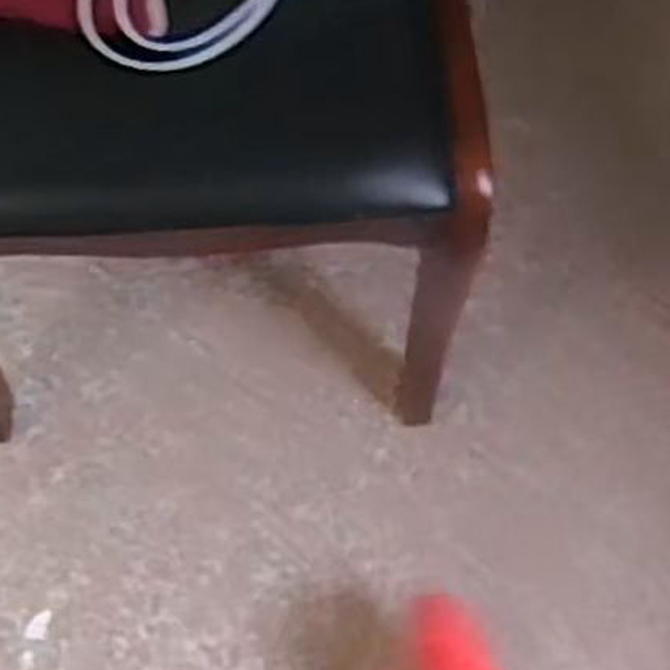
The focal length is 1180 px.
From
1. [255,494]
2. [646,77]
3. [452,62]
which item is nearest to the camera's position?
[452,62]

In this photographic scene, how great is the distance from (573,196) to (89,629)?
724mm

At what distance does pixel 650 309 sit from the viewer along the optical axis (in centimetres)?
126.2

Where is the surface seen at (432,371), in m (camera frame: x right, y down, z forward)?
(0.085, 0.032, 1.046)

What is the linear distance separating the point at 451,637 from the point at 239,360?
1.225ft

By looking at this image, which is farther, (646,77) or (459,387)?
(646,77)

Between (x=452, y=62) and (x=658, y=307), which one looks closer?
(x=452, y=62)

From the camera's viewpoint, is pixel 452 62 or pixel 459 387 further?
pixel 459 387

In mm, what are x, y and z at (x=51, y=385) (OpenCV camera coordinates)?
(-277, 49, 1148)

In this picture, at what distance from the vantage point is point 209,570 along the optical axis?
1101 millimetres

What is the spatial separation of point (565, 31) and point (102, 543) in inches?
32.58

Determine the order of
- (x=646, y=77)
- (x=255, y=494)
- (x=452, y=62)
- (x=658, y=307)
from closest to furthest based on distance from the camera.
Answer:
(x=452, y=62)
(x=255, y=494)
(x=658, y=307)
(x=646, y=77)

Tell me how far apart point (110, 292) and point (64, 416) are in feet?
0.472

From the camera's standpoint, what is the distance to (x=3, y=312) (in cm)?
118.4

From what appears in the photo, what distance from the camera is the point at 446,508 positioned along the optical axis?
1.134 meters

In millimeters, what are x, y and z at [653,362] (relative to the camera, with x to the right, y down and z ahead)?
(322, 27, 1216)

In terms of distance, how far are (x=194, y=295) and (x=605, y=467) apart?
438 mm

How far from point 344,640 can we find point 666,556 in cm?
30.8

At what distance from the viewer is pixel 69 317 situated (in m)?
1.189

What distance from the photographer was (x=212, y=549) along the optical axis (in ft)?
3.633

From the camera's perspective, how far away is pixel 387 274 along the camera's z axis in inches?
47.92

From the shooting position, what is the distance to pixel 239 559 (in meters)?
1.106

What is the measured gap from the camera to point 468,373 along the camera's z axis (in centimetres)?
118.6
